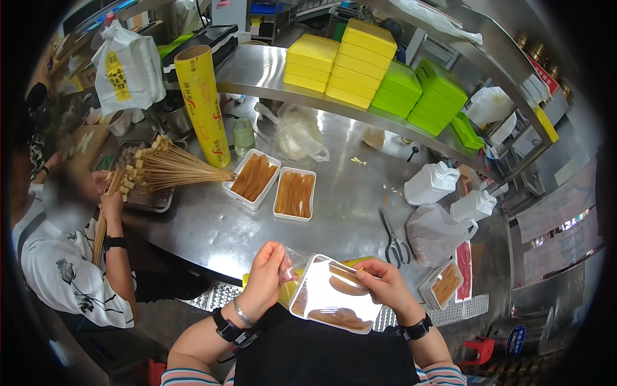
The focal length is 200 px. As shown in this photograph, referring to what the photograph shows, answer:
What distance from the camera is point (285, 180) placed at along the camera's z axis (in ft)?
2.103

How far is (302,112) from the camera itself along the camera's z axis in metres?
0.672

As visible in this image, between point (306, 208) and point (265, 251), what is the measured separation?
30.1cm

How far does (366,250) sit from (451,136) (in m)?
0.474

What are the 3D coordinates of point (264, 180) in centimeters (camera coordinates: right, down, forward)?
(-14.1, -3.3, 59.2)

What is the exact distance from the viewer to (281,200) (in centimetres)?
61.4

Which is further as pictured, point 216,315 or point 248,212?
point 248,212

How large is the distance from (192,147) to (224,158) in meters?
0.276

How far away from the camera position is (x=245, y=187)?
0.567 metres

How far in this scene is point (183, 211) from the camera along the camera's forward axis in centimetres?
54.7

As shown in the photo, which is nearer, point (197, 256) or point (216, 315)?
point (216, 315)

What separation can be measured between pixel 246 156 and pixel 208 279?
911 mm

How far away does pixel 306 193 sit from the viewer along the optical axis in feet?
2.116

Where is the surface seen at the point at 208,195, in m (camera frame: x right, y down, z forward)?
(-0.340, 0.014, 0.594)

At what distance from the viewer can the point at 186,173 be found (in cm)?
50.4

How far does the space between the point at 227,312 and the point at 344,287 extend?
0.211m

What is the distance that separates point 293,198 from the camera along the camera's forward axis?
627 mm

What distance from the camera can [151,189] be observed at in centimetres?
51.3

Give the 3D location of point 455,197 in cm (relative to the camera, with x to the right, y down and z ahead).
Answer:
(70.7, 2.8, 77.5)

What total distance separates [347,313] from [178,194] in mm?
613
